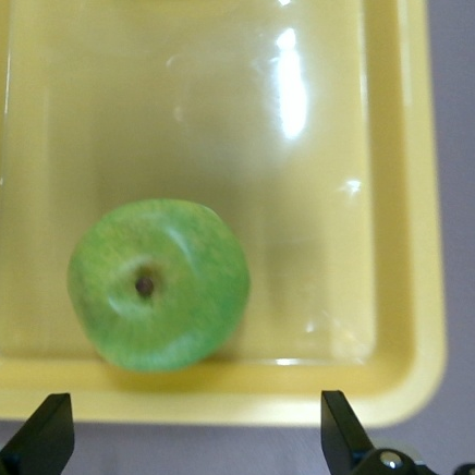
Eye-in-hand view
Q: how much distance between gripper fingers and the tray at x=269, y=102
1) 6.6 in
2) 3.9 in
3) 11.1 in
A: 1
Q: how much distance between gripper fingers and the apple at x=158, y=271
1) 3.0 in
2) 1.4 in
3) 2.0 in
A: 3
